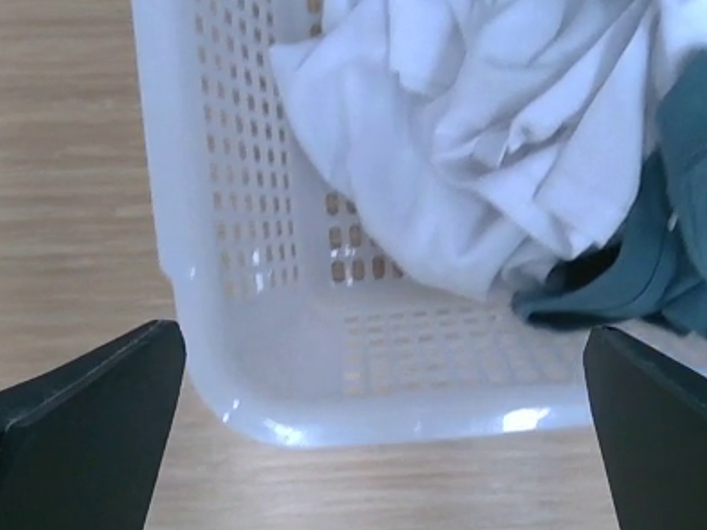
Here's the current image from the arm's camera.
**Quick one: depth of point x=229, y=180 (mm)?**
257

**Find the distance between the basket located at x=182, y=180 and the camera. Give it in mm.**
234

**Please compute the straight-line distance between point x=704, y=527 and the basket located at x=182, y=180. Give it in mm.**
187

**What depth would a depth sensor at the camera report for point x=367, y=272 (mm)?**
334

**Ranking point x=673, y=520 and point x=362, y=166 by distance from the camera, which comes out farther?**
point x=362, y=166

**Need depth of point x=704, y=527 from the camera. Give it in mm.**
91

